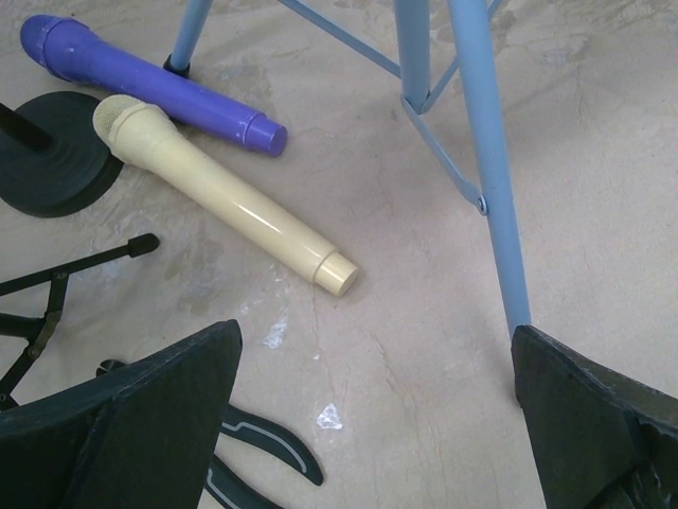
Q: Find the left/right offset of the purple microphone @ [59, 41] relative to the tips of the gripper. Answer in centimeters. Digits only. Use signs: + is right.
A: -26.2
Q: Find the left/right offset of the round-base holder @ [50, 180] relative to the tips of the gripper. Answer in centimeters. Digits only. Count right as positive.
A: -26.7
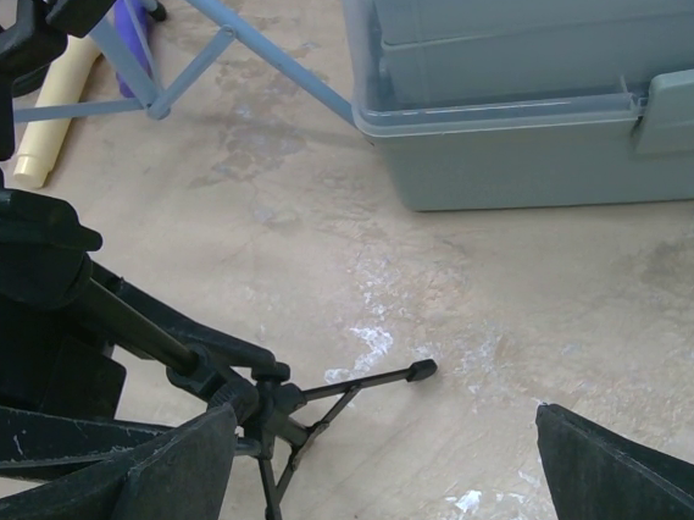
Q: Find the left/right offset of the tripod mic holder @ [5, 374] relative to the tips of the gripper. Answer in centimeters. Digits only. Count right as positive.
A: -14.2
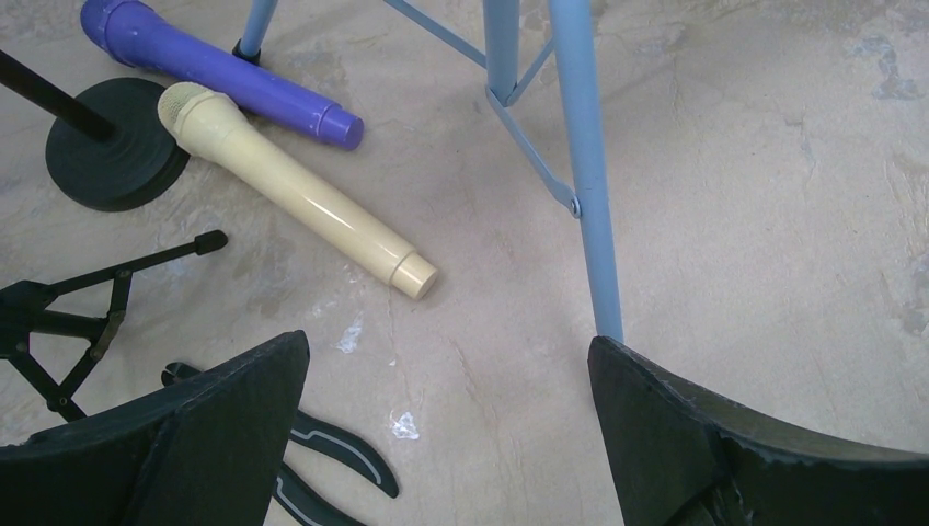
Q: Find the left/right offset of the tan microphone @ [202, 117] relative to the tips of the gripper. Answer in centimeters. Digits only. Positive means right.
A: -17.9
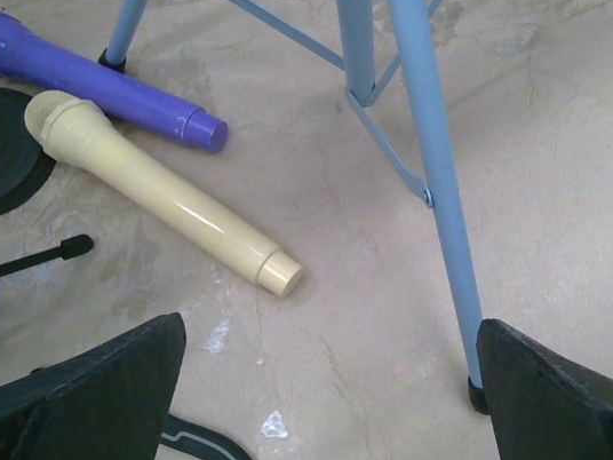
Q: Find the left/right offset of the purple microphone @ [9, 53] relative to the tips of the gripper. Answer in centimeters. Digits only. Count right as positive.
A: -25.8
